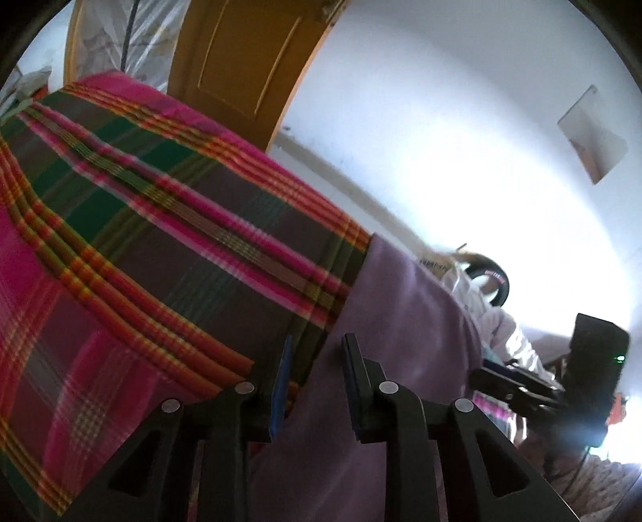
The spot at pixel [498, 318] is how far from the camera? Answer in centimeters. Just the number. 59.9
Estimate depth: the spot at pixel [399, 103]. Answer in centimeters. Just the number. 92.9
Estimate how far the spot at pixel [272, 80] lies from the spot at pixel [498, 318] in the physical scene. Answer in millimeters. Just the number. 1312
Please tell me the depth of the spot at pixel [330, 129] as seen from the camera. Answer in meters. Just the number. 1.166
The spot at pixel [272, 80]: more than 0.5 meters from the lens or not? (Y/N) Y
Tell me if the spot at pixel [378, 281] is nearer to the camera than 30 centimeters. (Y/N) Y
